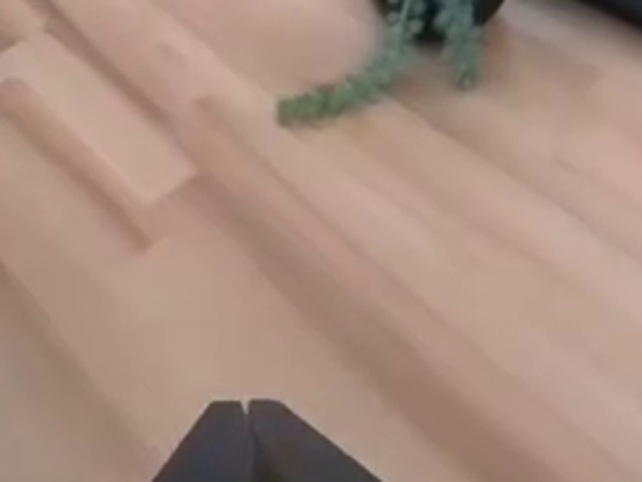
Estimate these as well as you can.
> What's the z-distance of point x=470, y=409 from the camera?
429 mm
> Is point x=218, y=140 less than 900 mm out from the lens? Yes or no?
yes
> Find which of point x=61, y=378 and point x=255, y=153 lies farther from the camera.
point x=255, y=153
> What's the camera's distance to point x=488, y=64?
559 mm
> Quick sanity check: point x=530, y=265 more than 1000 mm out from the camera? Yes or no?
no
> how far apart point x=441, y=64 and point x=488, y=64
28 mm
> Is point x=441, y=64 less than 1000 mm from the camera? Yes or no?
yes
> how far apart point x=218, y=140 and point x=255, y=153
28 mm
